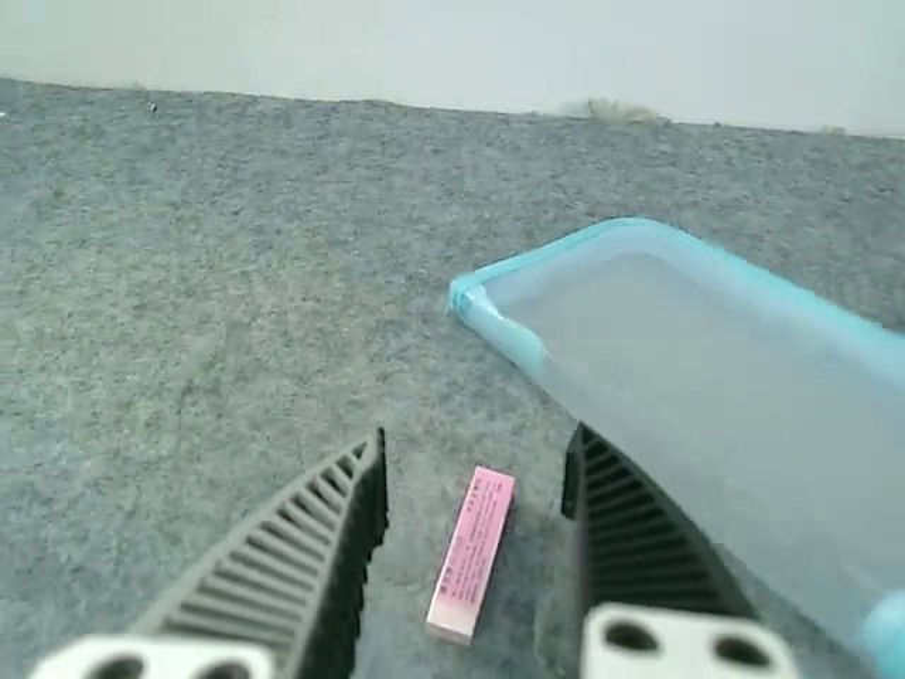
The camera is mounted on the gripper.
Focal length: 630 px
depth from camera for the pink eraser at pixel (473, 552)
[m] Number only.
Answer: 0.208
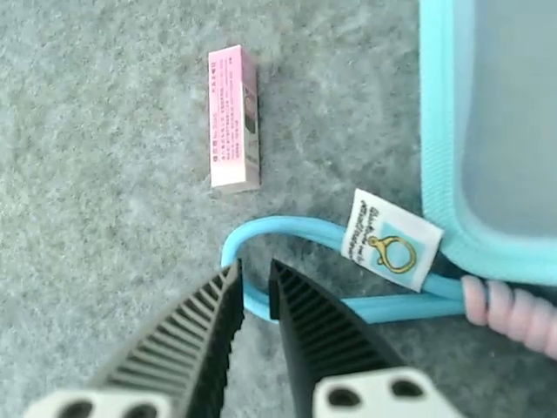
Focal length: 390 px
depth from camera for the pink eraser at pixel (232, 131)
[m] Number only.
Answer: 0.149
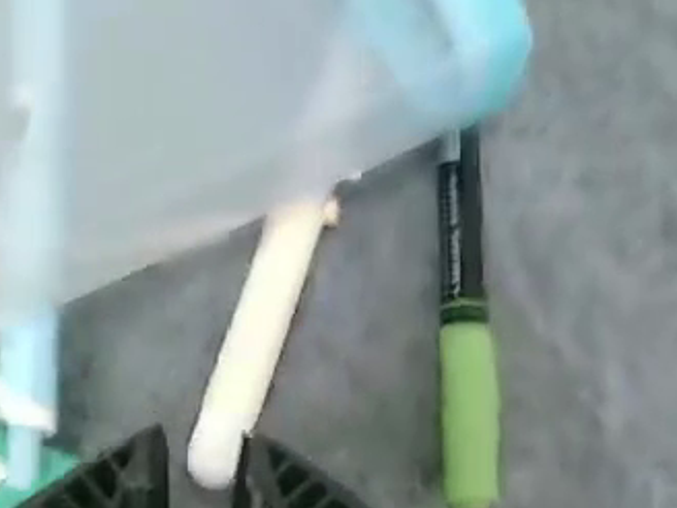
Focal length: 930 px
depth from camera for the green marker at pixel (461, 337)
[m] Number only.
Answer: 0.209
